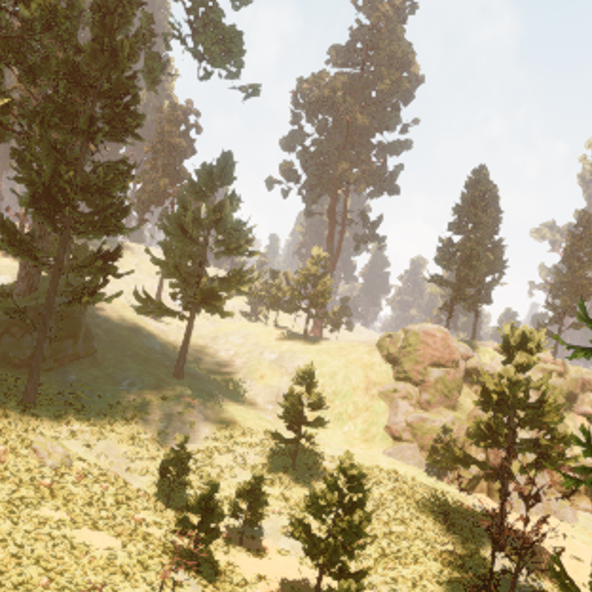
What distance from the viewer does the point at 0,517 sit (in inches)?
768

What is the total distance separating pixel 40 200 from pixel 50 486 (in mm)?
16385

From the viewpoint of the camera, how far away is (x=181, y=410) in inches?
1470

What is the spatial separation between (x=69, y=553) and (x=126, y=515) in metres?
5.18

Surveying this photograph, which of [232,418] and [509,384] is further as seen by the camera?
[232,418]

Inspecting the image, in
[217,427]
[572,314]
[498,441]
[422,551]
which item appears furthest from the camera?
[572,314]

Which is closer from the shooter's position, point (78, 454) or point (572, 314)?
point (78, 454)

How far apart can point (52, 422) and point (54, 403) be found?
2546 mm

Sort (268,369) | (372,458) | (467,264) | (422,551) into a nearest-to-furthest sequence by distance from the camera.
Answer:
(422,551)
(372,458)
(268,369)
(467,264)

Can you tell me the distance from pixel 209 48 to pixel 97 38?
9278 mm

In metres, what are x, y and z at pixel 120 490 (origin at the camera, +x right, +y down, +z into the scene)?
(-8.21, 9.10, 26.59)

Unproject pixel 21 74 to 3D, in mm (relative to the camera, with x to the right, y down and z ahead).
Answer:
(-14857, -11670, 32672)

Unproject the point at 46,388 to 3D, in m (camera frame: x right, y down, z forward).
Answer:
(-15.73, 5.84, 36.06)

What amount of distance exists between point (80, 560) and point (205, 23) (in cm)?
3728

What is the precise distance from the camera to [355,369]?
50404mm

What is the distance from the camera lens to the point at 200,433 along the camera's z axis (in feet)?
119

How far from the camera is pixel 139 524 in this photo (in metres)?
23.8

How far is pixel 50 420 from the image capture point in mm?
31668

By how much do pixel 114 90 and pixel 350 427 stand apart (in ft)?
92.2

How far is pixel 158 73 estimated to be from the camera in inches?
1741

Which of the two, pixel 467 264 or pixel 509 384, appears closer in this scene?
pixel 509 384

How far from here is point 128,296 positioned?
2921 inches

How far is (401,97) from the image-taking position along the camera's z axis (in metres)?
74.1
